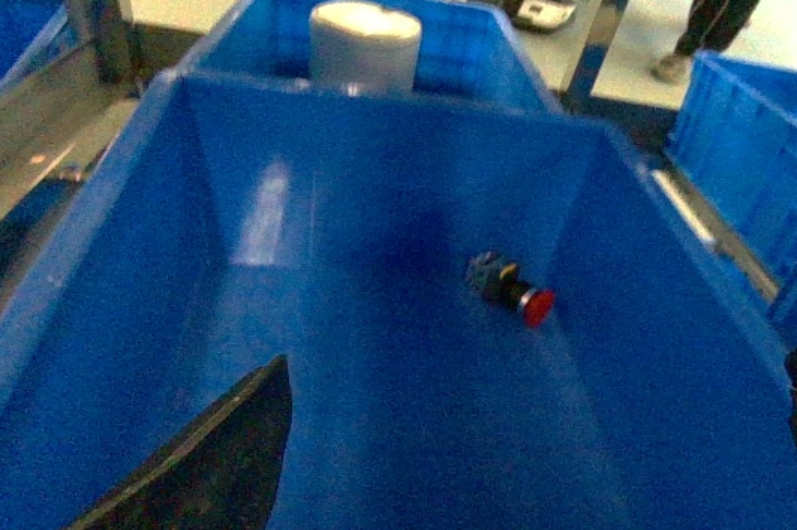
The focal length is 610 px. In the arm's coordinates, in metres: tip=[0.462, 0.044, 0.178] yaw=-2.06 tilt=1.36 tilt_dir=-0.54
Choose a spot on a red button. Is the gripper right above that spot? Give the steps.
Red button: at (514, 291)
Spot straight below the gripper: below the image
Gap right in the image ≈ 0.086 m
Gap up in the image ≈ 0.314 m
Image right, in the arm's axes = (cos(yaw), sin(yaw)) = (cos(-2.06), sin(-2.06)) = (-0.470, -0.883)
Image up, in the arm's axes = (-sin(yaw), cos(yaw)) = (0.883, -0.470)
Move = gap right * image right + gap up * image up = 0.086 * (-0.470, -0.883) + 0.314 * (0.883, -0.470) = (0.237, -0.224) m
Goal = tip + move = (0.462, 0.044) + (0.237, -0.224) = (0.699, -0.180) m
Distance to move = sqrt(0.237^2 + (-0.224)^2) = 0.326 m
Lined up (within 0.02 m)? 0.326 >= 0.02, so no
